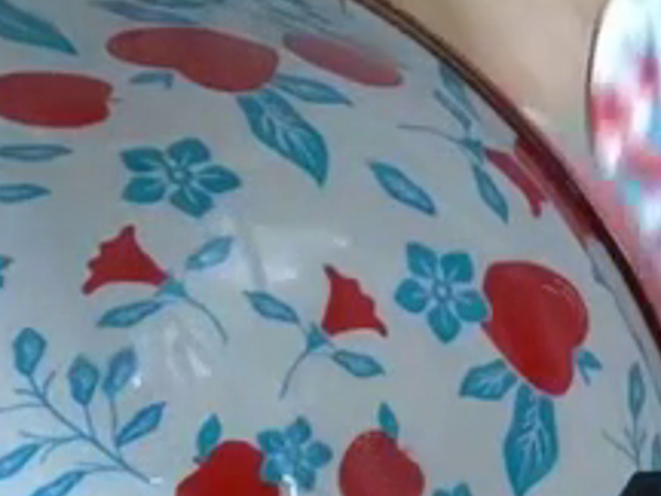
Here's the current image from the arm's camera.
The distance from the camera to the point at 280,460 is 160 mm.
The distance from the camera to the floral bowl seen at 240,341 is 161 mm.
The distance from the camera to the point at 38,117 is 151 mm.
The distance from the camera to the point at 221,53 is 135 mm.
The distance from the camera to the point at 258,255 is 155 mm.
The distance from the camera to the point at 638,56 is 219 mm.
